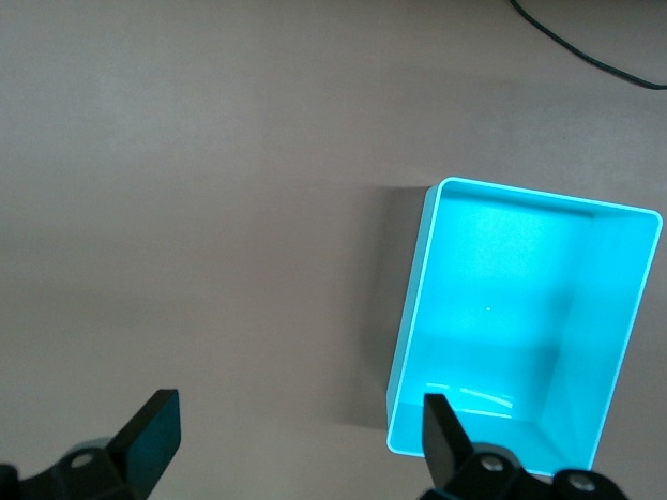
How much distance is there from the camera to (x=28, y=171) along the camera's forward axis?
1.738 ft

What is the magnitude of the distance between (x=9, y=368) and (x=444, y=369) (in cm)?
60.6

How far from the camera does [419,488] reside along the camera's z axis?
0.597m

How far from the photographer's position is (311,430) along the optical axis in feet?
1.917

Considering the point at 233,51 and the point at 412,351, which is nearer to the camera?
the point at 233,51

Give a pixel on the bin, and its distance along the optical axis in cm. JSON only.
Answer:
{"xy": [619, 312], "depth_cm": 45.8}

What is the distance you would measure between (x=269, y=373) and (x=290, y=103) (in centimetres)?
35.9

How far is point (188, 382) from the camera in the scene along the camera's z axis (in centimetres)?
57.5

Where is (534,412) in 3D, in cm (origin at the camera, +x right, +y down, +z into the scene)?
(27.9, 22.6, 57.2)

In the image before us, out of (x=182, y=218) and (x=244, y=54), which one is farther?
(x=182, y=218)

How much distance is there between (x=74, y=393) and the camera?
22.78 inches

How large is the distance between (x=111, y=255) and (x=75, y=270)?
55mm

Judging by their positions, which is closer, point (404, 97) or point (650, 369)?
point (404, 97)

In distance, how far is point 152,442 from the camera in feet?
0.417

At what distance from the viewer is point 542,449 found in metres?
0.514

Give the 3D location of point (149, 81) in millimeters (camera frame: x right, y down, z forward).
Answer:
(-229, -209, 511)

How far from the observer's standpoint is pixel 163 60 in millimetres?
507

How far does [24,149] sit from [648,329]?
2.807ft
